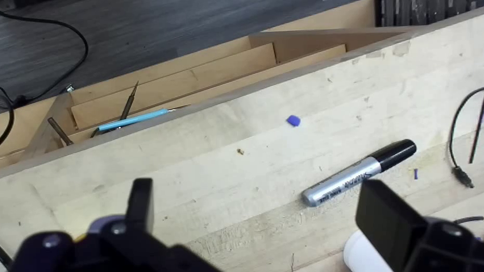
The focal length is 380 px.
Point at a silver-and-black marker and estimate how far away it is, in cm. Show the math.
Location: (389, 155)
Edges: (303, 201), (414, 143)
Size in the image = √((414 - 303)² + (201 - 143)²) = 125 px
True size ≈ 14.2 cm
Distance from the camera = focal length · true size / size in the image = 380 · 14.2 / 125 = 43.2 cm
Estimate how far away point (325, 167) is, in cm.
43.4
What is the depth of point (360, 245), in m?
0.454
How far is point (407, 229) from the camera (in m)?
0.126
